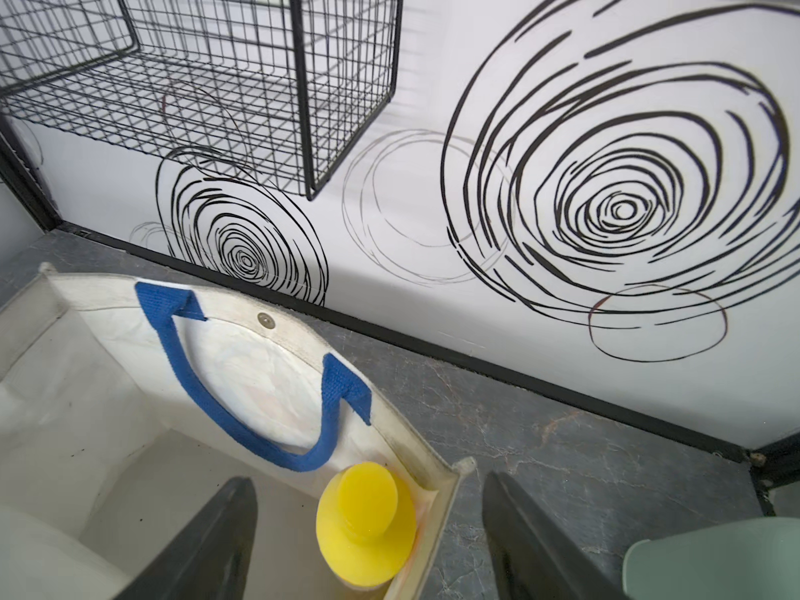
L/R of the shopping bag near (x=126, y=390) w.r.t. gripper: left
finger alignment to the yellow squat bottle near (x=366, y=526) (cm; count left and down as positive): (0.2, 5.8)
end effector approach offset of the shopping bag (cm): 18.1
